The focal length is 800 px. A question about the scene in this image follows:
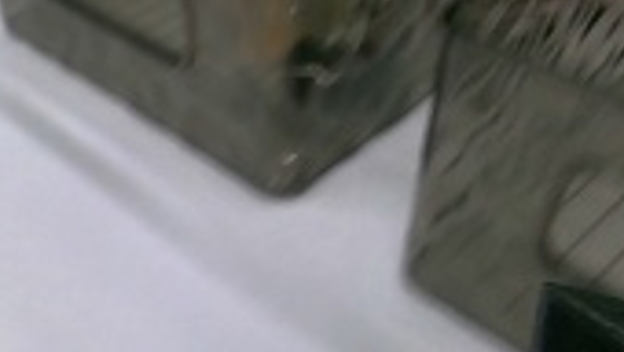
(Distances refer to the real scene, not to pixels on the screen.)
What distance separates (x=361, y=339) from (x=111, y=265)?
0.071 meters

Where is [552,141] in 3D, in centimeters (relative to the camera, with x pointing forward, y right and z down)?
(16.7, 4.5, -0.6)

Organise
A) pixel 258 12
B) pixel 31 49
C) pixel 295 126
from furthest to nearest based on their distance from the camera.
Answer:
pixel 31 49, pixel 295 126, pixel 258 12

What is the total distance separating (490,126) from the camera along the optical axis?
175mm

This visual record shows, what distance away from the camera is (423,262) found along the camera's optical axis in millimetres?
209

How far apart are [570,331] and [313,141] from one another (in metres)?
0.144

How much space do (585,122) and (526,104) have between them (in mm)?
11

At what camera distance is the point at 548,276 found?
18.4 cm

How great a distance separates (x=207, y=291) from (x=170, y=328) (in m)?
0.016

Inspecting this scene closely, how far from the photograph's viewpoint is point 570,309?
94 millimetres

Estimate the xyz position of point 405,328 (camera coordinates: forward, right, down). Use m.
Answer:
(0.206, 0.023, 0.038)

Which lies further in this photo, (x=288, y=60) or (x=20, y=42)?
(x=20, y=42)

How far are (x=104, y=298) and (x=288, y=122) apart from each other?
69 mm

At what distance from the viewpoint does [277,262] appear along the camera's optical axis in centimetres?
22.0

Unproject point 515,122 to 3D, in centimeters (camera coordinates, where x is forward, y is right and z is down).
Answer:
(17.0, 3.9, -1.0)

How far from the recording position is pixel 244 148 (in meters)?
0.234

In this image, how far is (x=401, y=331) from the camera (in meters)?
0.205

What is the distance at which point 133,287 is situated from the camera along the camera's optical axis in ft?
0.691

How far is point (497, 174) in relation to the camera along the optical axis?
0.180 metres

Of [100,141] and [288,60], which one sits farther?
[100,141]

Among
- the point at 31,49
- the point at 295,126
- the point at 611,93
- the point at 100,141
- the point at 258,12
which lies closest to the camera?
the point at 611,93
